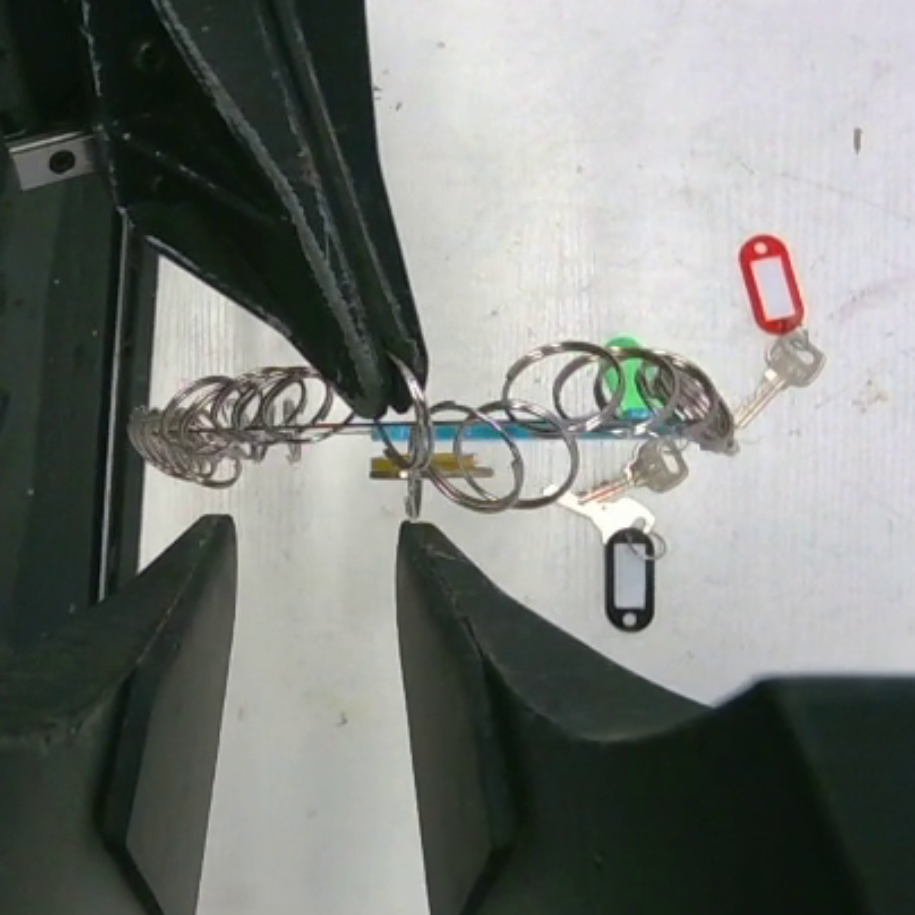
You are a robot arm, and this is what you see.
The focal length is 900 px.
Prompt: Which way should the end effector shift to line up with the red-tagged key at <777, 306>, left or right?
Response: right

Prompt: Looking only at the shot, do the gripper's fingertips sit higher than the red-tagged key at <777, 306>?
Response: no

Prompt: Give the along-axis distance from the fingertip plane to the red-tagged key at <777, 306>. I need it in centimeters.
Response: 23.6cm

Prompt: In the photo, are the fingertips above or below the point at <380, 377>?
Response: below

